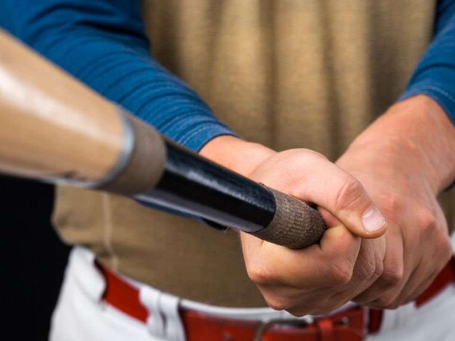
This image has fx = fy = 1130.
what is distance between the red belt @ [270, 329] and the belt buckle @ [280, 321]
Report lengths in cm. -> 1.2 cm.
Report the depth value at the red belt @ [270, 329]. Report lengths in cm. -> 104.9 cm.
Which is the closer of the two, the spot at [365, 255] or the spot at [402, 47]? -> The spot at [365, 255].
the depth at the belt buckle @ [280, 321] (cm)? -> 104.6 cm.
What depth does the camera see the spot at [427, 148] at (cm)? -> 94.9 cm.
